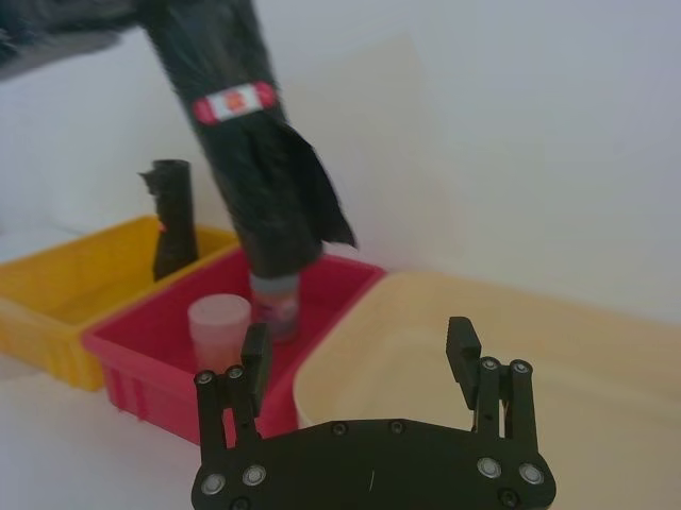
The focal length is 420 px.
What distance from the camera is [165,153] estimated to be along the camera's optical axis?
21.38 inches

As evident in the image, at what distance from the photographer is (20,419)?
1.093 feet

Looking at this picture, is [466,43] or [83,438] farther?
[466,43]

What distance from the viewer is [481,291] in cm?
41.4

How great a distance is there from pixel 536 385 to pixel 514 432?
0.30m

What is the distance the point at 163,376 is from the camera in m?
0.29

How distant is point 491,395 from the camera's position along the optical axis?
0.14 m

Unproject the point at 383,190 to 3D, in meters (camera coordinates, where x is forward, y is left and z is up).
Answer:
(0.438, -0.043, 0.067)

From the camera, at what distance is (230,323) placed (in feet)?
1.07

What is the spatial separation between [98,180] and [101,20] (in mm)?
535

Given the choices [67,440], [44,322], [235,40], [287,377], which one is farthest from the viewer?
[44,322]

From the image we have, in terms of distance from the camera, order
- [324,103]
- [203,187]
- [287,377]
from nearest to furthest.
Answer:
[287,377], [324,103], [203,187]

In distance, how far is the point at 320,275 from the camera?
479mm

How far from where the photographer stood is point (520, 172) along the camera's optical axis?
375 mm

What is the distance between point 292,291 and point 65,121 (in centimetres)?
45.8

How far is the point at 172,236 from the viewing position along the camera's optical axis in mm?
479

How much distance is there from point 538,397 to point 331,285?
23.5 cm

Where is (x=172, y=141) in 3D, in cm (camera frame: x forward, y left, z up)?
(53.1, 21.6, 14.4)

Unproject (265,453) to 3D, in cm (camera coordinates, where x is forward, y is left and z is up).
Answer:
(11.0, 2.0, -5.3)

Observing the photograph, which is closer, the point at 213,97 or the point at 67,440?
the point at 213,97

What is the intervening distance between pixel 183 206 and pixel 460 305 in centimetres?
32.1

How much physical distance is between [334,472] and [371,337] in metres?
0.30

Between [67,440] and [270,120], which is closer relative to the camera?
[270,120]
